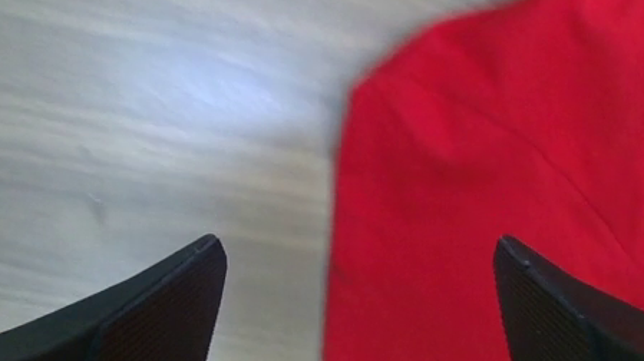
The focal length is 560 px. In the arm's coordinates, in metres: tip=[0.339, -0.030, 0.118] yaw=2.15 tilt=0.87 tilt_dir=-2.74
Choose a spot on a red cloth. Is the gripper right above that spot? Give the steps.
Red cloth: at (628, 119)
Going straight down, the gripper lands at: (318, 213)
Gap right in the picture: about 0.150 m
Gap up in the picture: about 0.044 m
Picture right, in the arm's axes = (cos(yaw), sin(yaw)) = (cos(2.15), sin(2.15)) = (-0.547, 0.837)
Picture up, in the arm's axes = (-sin(yaw), cos(yaw)) = (-0.837, -0.547)
Move = gap right * picture right + gap up * picture up = 0.150 * (-0.547, 0.837) + 0.044 * (-0.837, -0.547) = (-0.119, 0.101) m
New position = tip + move = (0.339, -0.030) + (-0.119, 0.101) = (0.220, 0.071) m
Distance to move = sqrt((-0.119)^2 + 0.101^2) = 0.156 m
Lined up (within 0.02 m)? 0.156 >= 0.02, so no
